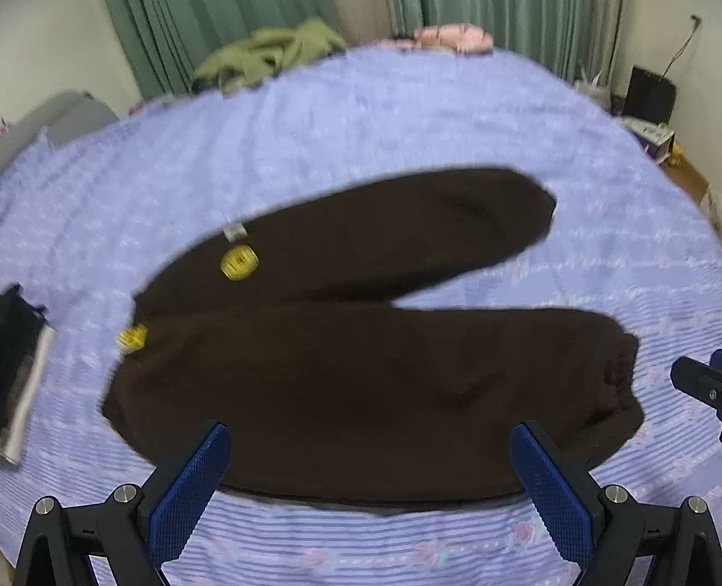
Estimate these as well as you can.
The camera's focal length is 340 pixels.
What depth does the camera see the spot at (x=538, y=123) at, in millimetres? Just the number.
549
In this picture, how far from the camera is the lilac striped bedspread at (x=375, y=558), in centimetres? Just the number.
19.5
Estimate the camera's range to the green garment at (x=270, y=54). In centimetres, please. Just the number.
92.7
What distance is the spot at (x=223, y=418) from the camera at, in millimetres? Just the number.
245
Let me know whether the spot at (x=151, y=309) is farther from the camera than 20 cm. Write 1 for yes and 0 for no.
1
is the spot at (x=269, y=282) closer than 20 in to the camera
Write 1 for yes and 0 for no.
1
